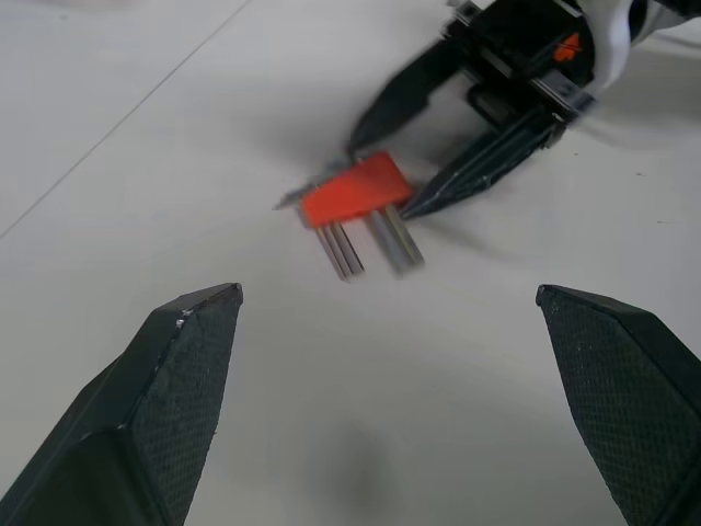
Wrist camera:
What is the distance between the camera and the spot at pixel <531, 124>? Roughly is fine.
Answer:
approx. 0.18m
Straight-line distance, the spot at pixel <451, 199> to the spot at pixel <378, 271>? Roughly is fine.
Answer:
approx. 0.05m
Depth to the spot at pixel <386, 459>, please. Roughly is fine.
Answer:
approx. 0.15m
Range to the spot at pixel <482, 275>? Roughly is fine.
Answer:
approx. 0.18m
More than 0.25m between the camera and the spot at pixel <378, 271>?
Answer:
no
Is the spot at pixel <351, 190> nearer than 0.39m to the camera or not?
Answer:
yes
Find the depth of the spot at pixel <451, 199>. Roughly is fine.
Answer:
approx. 0.19m
